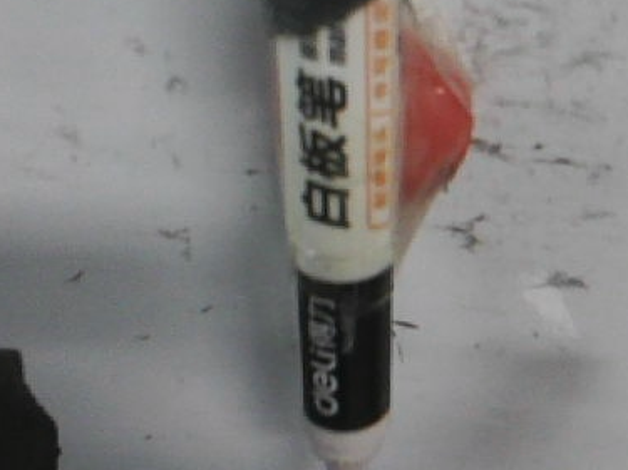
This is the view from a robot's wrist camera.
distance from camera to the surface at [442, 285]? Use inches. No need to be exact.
It's 6 in away.
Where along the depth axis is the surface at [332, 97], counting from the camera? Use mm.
Somewhere near 99 mm.
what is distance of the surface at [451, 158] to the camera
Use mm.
The depth is 119 mm.
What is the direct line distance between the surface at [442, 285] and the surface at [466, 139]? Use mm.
Around 34 mm, point to point.
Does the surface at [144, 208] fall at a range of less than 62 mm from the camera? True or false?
false
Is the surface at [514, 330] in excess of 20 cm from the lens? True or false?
false
